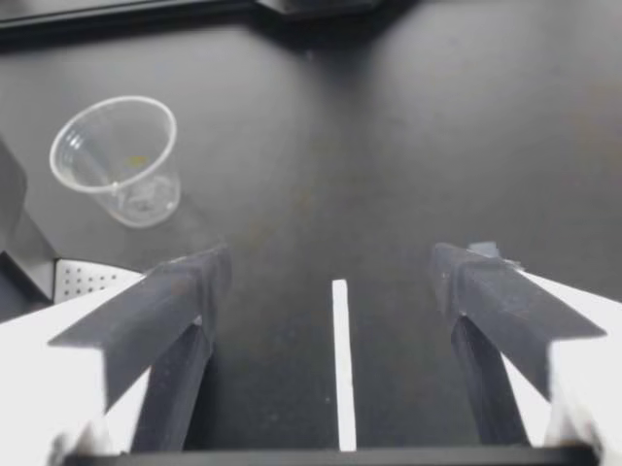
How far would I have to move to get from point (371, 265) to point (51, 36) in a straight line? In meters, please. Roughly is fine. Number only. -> 0.43
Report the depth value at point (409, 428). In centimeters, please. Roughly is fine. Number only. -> 38
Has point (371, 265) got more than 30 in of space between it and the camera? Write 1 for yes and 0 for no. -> 0
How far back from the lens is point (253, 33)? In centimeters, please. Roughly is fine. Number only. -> 60
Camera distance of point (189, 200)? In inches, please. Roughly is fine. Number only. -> 20
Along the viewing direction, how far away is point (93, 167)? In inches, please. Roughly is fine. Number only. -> 19
